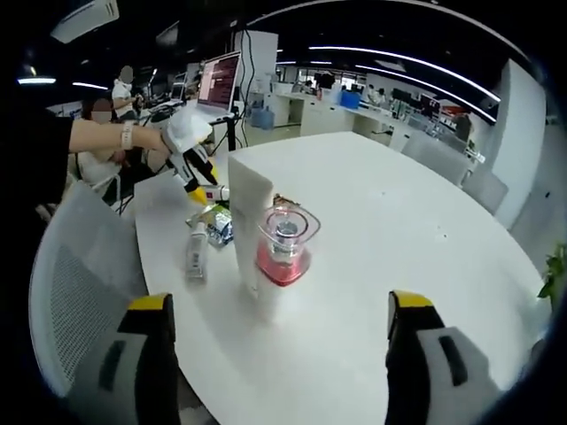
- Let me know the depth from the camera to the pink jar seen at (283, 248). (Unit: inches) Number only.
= 4.9
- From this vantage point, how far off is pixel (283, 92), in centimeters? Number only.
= 323.0
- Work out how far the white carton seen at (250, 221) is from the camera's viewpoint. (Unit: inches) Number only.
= 6.0
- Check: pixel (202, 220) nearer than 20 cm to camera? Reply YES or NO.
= NO
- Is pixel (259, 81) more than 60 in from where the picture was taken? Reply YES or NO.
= YES
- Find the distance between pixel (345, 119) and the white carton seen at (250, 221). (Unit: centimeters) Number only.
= 274.7
